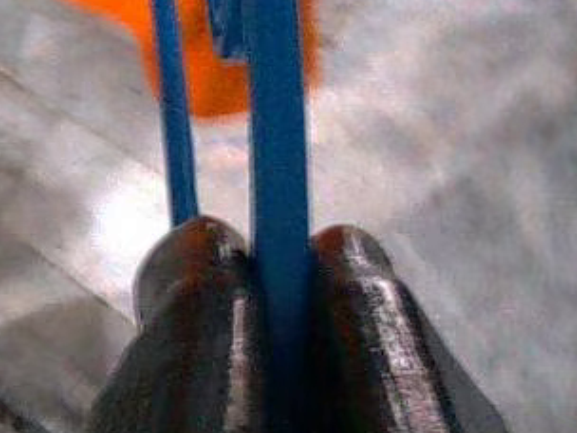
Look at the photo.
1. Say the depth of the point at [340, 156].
approx. 84.7 cm
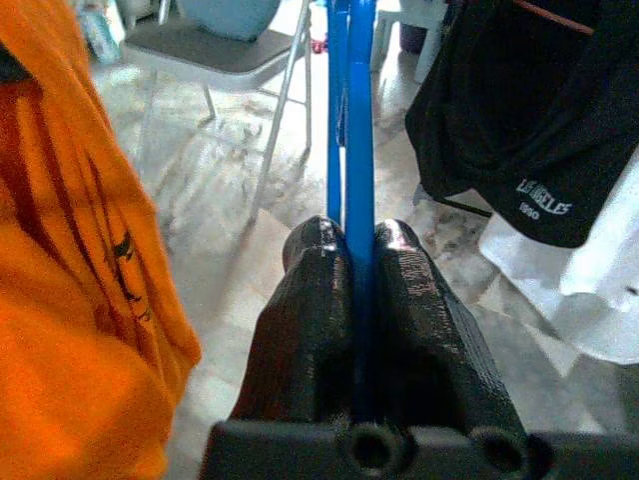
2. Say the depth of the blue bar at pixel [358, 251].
approx. 7.9 cm
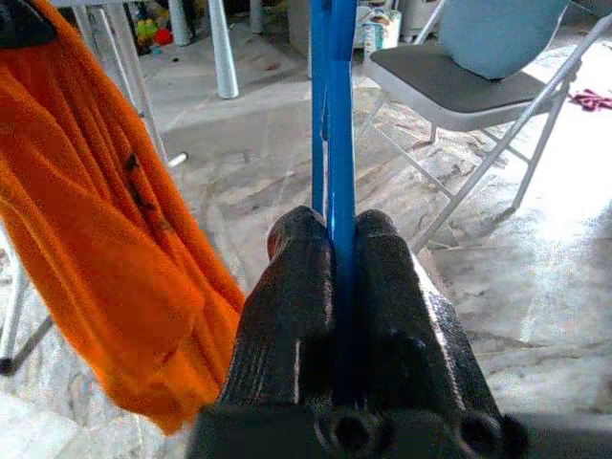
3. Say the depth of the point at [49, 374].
approx. 80.9 cm
